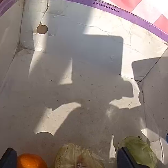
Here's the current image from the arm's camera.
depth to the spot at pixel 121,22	24 centimetres
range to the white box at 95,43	27 centimetres
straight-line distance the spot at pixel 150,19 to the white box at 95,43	17 centimetres
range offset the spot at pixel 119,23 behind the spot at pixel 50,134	4 centimetres
